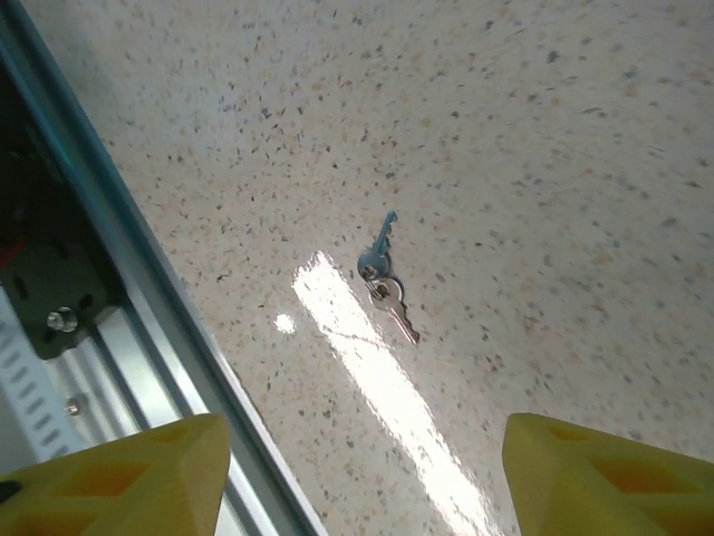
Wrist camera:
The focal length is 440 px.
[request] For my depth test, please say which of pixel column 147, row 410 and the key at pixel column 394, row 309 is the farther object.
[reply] Pixel column 147, row 410.
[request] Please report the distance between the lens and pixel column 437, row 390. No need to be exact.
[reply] 0.18 m.
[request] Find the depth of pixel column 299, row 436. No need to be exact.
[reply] 0.20 m.
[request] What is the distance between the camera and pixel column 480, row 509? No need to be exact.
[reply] 0.18 m.
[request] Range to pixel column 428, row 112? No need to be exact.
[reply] 0.18 m.
